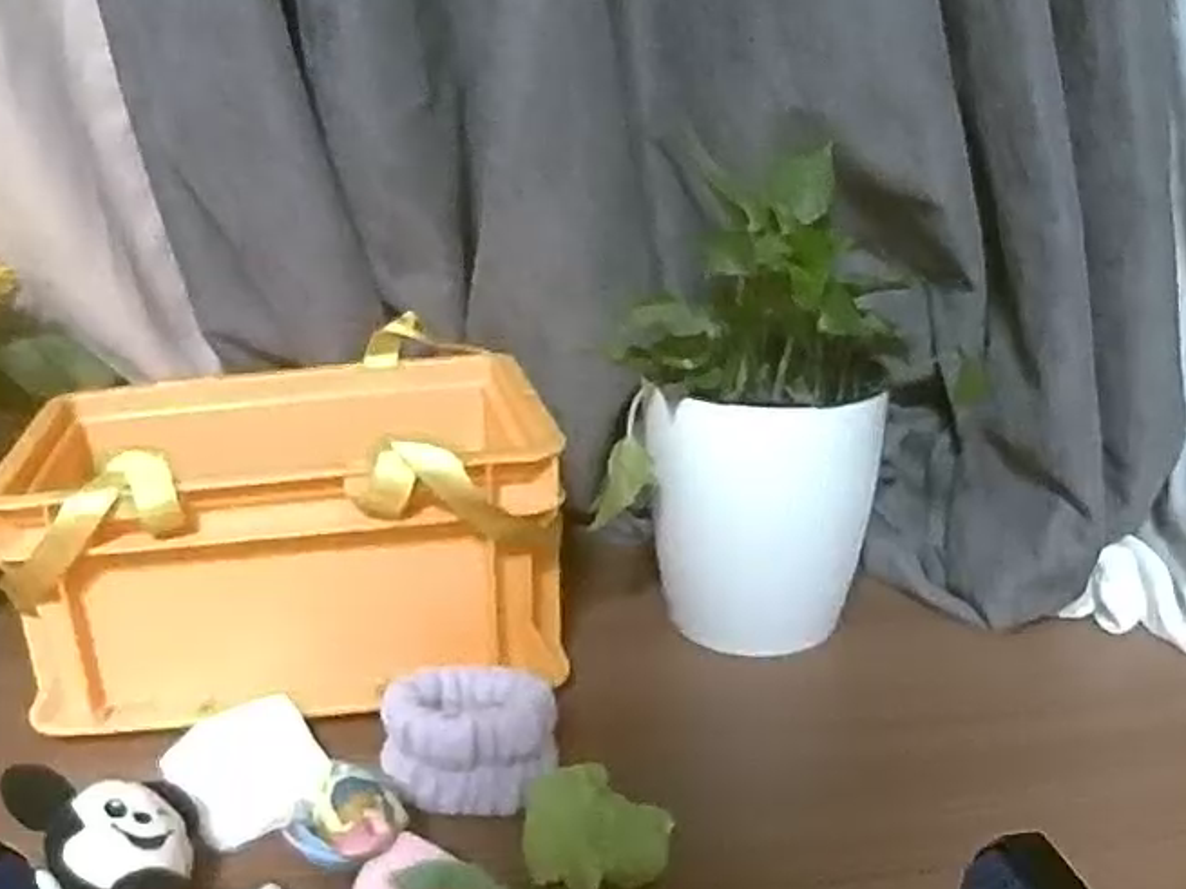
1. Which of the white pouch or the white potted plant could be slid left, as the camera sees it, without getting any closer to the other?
the white pouch
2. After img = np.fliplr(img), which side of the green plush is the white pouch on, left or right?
right
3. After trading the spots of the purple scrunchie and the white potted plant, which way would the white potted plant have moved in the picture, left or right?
left
